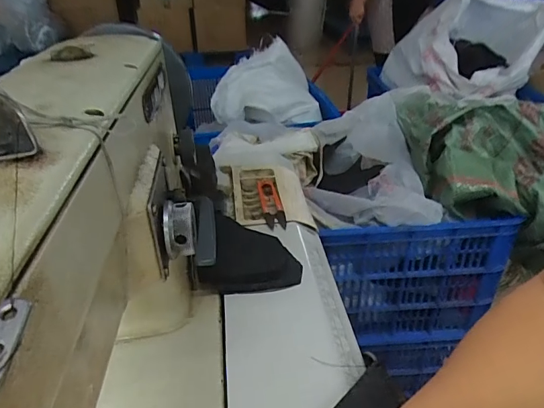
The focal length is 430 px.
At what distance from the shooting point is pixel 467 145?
758 mm

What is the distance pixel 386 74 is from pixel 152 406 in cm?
154.1

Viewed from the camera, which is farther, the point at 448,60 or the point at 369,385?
the point at 448,60

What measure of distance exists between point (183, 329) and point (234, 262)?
0.265 feet

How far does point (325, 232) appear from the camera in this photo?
0.72 metres

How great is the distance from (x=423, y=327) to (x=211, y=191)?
573mm

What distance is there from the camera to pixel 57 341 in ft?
0.47

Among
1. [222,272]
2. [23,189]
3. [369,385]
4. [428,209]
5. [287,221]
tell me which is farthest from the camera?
[428,209]

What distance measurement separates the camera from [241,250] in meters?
0.44

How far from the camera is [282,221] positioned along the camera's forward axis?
1.704 feet

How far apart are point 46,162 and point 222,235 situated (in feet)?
0.97

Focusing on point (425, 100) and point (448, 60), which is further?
point (448, 60)

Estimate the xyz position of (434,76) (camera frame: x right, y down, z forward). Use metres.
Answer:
(0.543, -0.426, 1.427)

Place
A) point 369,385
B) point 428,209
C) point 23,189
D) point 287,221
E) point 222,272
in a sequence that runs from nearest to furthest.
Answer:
point 23,189
point 369,385
point 222,272
point 287,221
point 428,209

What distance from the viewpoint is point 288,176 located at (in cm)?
62.5

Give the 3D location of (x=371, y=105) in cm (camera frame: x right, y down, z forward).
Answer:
(22.1, -21.9, 95.1)

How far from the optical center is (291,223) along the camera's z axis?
0.52 metres

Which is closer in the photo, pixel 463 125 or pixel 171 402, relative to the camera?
pixel 171 402

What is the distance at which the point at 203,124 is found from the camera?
1.64 m

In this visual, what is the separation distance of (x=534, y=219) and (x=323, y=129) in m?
0.45

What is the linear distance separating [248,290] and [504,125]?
60.0 cm

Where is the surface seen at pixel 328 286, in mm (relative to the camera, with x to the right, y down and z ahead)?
(59, 86, 447)

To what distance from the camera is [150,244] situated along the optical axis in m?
0.26
